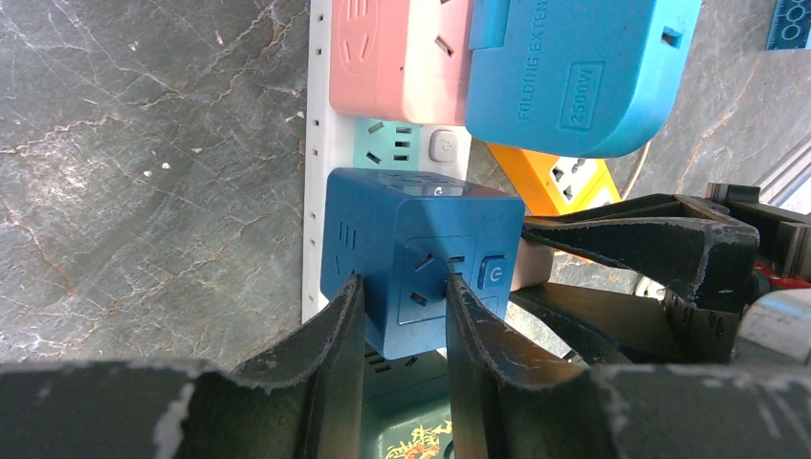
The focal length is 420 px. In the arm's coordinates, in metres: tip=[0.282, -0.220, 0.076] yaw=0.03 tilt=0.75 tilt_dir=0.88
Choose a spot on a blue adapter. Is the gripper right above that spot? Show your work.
Blue adapter: at (579, 69)
Spot straight below the gripper: (406, 282)
Error right in the image ~ 0.013 m
Error up in the image ~ 0.071 m
Image right, in the arm's axes = (cos(yaw), sin(yaw)) = (cos(0.03), sin(0.03)) = (1.000, 0.030)
Image up, in the arm's axes = (-sin(yaw), cos(yaw)) = (-0.030, 1.000)
Move = error right * image right + error up * image up = 0.013 * (1.000, 0.030) + 0.071 * (-0.030, 1.000) = (0.011, 0.071) m
Goal = tip + move = (0.282, -0.220) + (0.011, 0.071) = (0.293, -0.149) m
Length of the move = sqrt(0.011**2 + 0.071**2) = 0.072 m
Lined up (within 0.02 m)? 0.072 >= 0.02, so no
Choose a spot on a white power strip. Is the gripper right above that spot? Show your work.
White power strip: at (330, 126)
Spot straight below the gripper: (406, 282)
Error right in the image ~ -0.006 m
Error up in the image ~ 0.052 m
Image right, in the arm's axes = (cos(yaw), sin(yaw)) = (cos(0.03), sin(0.03)) = (1.000, 0.030)
Image up, in the arm's axes = (-sin(yaw), cos(yaw)) = (-0.030, 1.000)
Move = error right * image right + error up * image up = -0.006 * (1.000, 0.030) + 0.052 * (-0.030, 1.000) = (-0.008, 0.052) m
Goal = tip + move = (0.282, -0.220) + (-0.008, 0.052) = (0.274, -0.168) m
Length of the move = sqrt((-0.008)**2 + 0.052**2) = 0.053 m
Lined up (within 0.02 m)? 0.053 >= 0.02, so no
